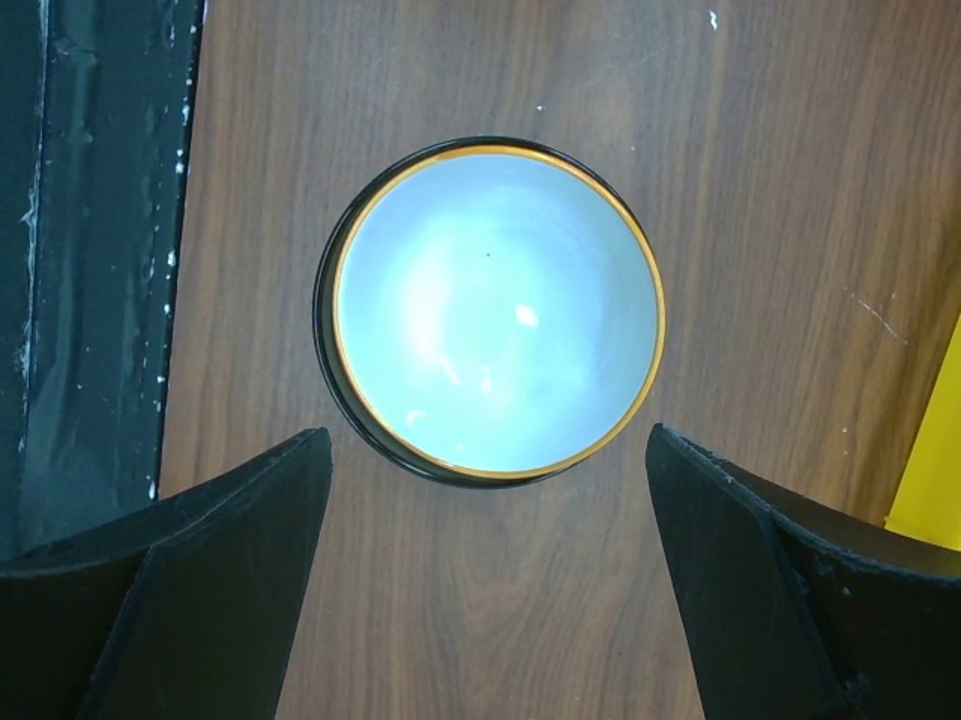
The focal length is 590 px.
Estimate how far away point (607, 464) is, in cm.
29.5
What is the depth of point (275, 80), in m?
0.265
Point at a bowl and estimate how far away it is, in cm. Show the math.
Location: (488, 296)
Opposite edges: (314, 311), (664, 311)
Size in pixels = 664 - 314 = 350 px
Actual size: about 12.1 cm
Distance = focal length * actual size / size in pixels = 590 * 12.1 / 350 = 20.4 cm
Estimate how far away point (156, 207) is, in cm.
26.9
